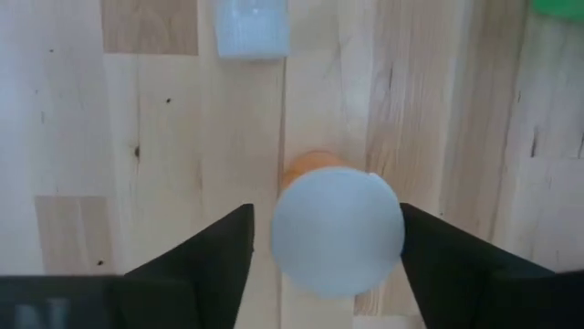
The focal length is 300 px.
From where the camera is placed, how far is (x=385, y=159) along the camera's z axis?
15.4 cm

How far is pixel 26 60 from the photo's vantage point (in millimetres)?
139

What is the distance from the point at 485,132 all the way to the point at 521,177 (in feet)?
0.112

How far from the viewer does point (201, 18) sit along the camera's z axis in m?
0.137

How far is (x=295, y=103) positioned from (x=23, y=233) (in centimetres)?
16.1

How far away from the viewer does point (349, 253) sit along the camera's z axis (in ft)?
0.291

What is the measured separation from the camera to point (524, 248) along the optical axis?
168mm

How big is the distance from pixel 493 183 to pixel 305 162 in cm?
10.5

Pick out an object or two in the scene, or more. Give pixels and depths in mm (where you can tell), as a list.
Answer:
- clear bottle [251, 27]
- white cap [338, 230]: 87 mm

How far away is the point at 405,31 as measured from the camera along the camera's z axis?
0.463 feet

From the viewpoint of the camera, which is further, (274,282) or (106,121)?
(274,282)

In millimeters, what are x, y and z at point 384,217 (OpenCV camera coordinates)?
(26, 15, 87)

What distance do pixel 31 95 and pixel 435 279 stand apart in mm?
190

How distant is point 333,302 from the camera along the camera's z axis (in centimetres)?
17.2

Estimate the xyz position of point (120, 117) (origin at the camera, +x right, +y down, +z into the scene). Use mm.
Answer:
(-87, -25, 145)

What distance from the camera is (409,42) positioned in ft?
0.466

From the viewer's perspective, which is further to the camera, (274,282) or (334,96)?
(274,282)
